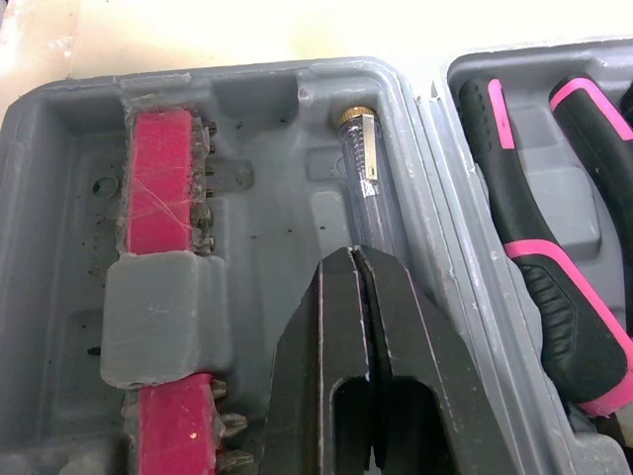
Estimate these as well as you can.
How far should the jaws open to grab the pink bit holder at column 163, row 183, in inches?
Somewhere near 0.7 in.
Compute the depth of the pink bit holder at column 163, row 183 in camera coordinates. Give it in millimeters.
The depth is 109 mm.
